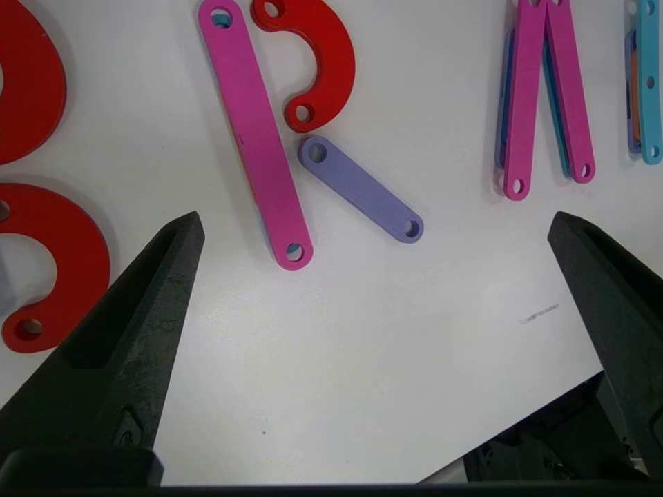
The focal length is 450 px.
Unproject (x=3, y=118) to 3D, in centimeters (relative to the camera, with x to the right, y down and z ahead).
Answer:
(-12.8, -5.1, 17.6)

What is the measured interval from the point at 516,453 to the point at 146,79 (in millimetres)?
450

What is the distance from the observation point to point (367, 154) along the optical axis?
0.247 meters

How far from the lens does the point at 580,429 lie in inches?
16.85

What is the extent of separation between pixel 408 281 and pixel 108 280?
161 mm

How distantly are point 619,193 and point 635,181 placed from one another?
0.020 m

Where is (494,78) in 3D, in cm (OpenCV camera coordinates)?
(10.1, -10.6, 27.3)

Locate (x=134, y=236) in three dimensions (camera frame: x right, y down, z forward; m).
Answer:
(-0.091, -0.006, 0.207)

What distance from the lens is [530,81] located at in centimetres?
27.0

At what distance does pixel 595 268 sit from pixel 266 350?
0.177 m

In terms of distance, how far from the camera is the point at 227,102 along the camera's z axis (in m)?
0.204

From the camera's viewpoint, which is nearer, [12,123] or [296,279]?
[12,123]

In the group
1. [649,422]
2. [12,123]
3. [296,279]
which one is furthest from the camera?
[296,279]

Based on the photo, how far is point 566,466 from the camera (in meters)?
0.429

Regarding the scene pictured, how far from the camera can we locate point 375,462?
10.86 inches

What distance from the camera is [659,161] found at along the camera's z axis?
346 mm

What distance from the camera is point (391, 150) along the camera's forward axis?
0.828 feet

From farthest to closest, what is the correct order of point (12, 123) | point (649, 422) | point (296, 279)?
1. point (296, 279)
2. point (12, 123)
3. point (649, 422)

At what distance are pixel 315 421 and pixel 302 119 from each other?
0.168 metres

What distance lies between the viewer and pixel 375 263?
25.8 centimetres

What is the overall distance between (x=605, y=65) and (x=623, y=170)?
79 mm

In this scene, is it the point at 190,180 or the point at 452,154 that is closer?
the point at 190,180
